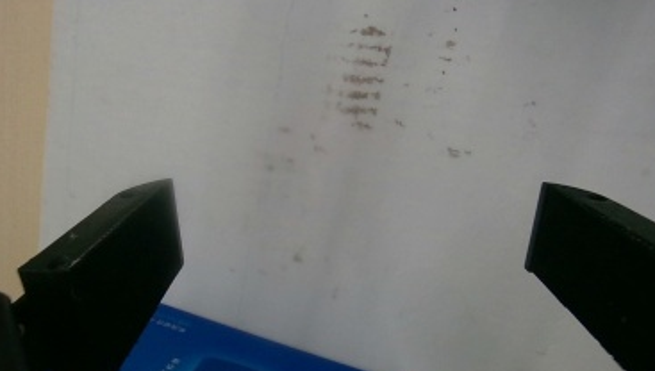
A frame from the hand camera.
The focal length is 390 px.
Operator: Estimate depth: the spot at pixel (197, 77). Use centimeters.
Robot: Maybe 30 cm.
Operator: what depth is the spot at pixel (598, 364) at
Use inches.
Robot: Around 11 in.
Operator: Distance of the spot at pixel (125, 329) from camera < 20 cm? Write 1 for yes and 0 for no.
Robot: 1
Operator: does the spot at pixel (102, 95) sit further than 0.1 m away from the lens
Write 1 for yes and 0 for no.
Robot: 1
